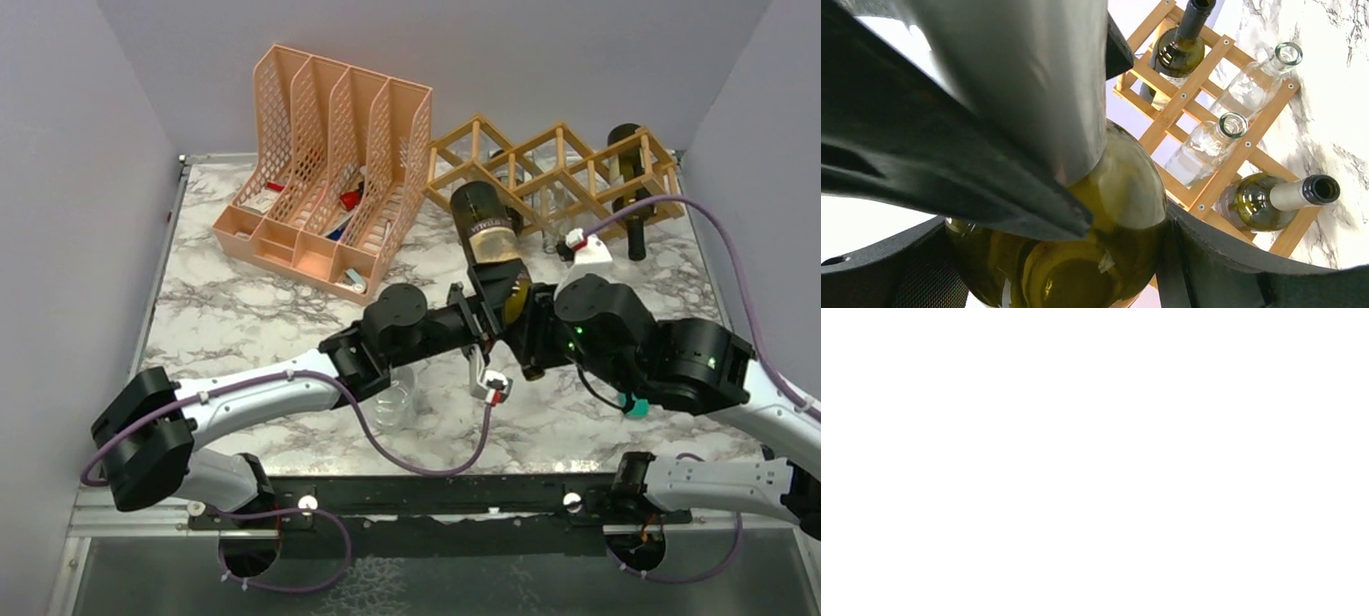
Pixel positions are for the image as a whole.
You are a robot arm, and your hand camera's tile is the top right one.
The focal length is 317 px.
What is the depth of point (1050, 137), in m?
0.067
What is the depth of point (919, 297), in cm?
8.6
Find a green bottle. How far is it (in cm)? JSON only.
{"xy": [1253, 203], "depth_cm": 37.9}
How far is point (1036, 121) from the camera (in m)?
0.062
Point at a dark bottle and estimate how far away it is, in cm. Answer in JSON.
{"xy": [1179, 45], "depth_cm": 42.7}
